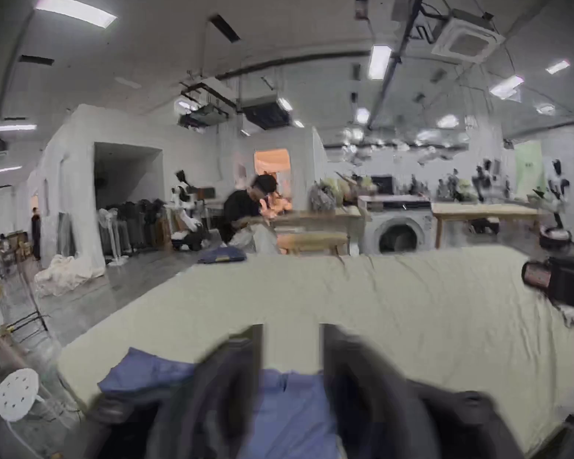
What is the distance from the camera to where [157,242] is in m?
4.361

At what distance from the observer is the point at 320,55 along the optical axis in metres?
3.288

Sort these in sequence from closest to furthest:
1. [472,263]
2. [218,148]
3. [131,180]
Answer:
[472,263] → [131,180] → [218,148]

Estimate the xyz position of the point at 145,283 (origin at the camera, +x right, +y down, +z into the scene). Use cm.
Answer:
(-192.9, 72.4, 239.7)

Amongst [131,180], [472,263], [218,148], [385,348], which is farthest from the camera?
[218,148]

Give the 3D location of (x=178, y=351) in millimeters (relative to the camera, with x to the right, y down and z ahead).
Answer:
(-281, 315, 439)

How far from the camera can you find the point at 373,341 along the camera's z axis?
45.7cm

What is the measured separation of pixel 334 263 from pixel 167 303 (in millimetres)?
785

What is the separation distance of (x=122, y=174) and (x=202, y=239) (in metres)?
3.685

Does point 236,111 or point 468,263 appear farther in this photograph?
point 236,111

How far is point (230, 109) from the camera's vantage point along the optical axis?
19.254 ft

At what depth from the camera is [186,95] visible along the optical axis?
424.5 cm

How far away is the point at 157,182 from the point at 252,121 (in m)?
3.140

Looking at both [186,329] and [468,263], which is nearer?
[186,329]

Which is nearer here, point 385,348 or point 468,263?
point 385,348

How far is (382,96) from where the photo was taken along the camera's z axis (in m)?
4.961

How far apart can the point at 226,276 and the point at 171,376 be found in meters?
0.607

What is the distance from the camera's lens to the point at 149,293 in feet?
2.456

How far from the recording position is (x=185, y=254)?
3.680 meters

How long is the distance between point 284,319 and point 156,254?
4.205 metres

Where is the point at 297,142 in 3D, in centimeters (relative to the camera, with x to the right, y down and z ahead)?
(34.5, -278.6, 636.9)

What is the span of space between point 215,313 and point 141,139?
491.4 centimetres

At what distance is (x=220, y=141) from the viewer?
6.146 meters
